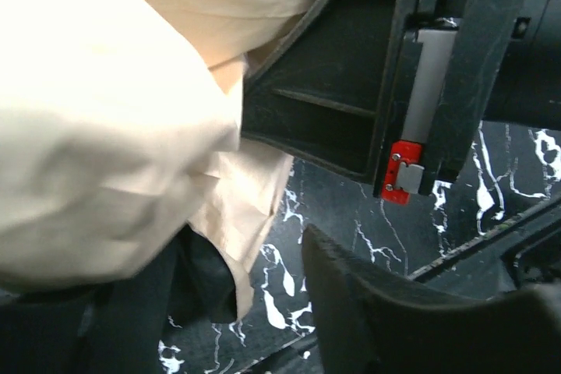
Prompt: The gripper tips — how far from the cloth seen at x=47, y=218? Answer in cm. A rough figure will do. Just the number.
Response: 10

